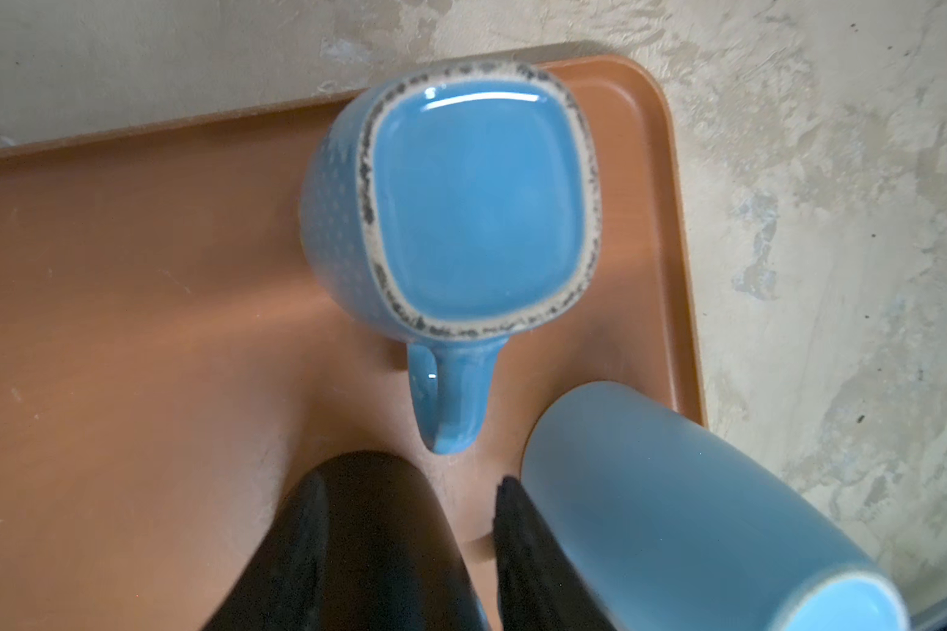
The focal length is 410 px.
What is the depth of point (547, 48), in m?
0.20
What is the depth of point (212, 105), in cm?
16.6
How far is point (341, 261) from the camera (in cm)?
9.0
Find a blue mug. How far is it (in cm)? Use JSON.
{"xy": [470, 199], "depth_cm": 8.0}
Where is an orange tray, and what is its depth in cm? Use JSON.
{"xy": [50, 294], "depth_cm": 15.6}
